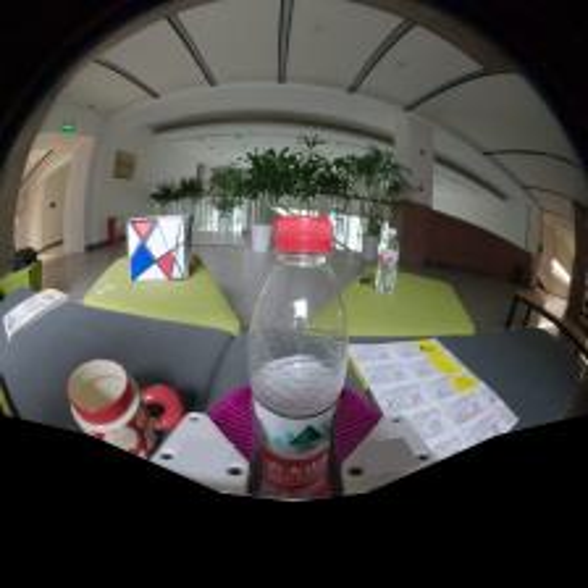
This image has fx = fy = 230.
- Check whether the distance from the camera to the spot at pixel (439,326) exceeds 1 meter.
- no
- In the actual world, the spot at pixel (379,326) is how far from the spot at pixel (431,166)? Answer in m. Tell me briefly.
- 4.46 meters or so.
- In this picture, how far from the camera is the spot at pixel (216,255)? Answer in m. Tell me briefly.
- The camera is 3.21 meters from the spot at pixel (216,255).
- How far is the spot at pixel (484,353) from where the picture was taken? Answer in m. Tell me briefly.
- The camera is 0.41 meters from the spot at pixel (484,353).
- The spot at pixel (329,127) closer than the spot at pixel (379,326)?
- no
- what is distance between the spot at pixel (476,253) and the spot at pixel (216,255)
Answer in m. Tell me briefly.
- It's about 5.52 meters.
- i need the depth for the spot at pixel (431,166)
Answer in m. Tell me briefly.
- 3.30 meters.
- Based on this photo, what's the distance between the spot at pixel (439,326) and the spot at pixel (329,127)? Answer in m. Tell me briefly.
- Roughly 5.60 meters.
